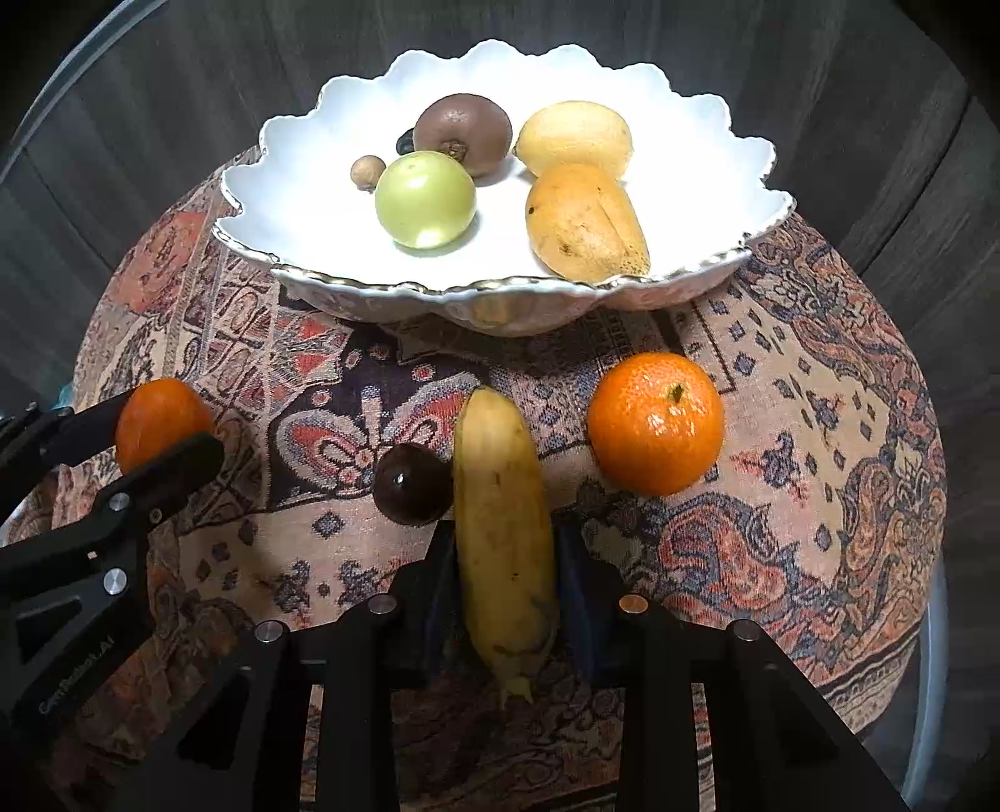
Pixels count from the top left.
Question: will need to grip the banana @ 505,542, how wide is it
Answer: 1.1 inches

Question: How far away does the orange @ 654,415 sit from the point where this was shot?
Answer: 4.2 inches

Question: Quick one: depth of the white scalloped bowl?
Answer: 6.4 inches

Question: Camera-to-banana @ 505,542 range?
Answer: 4.1 inches

